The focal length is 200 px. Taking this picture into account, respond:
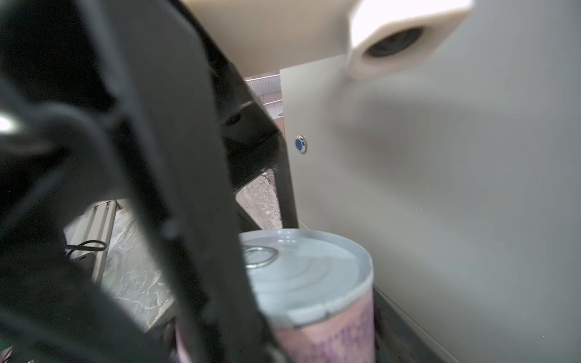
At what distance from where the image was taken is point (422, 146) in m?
0.163

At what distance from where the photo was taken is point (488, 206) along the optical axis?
0.461 ft

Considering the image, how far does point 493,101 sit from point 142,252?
0.518m

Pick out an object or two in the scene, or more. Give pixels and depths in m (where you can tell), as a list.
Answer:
- small blue lock (300,144): 0.305 m
- counter (440,188): 0.163 m
- short pink can (314,282)

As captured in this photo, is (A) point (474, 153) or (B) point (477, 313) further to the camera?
(B) point (477, 313)

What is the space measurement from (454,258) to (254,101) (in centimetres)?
20.6

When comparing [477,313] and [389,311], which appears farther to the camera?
[477,313]

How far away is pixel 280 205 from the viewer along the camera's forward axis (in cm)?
12.3

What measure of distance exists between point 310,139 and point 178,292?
26.9 centimetres

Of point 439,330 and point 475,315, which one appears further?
point 439,330

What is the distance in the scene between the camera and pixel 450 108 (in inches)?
5.53

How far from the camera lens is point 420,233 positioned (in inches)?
7.45

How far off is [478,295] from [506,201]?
0.273 feet

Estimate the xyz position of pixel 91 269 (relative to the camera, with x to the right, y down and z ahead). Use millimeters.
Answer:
(-340, 160, 375)

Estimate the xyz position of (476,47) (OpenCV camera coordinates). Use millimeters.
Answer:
(119, -73, 121)

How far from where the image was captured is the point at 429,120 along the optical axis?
154mm

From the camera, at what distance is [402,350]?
0.063 meters

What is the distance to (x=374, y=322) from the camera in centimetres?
7.7
